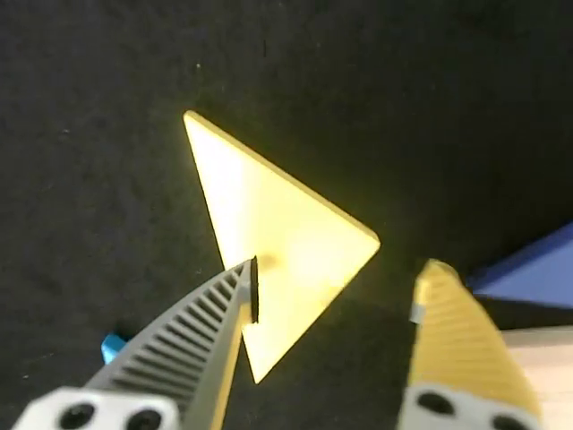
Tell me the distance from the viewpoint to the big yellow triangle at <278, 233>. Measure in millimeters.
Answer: Around 123 millimeters
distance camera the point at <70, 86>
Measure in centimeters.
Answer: Around 10.9 centimeters
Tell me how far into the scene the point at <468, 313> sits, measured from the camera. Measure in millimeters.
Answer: Around 103 millimeters
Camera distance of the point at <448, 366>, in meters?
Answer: Around 0.086 meters
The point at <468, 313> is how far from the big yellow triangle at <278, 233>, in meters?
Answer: Around 0.055 meters
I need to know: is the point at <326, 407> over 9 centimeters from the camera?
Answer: Yes
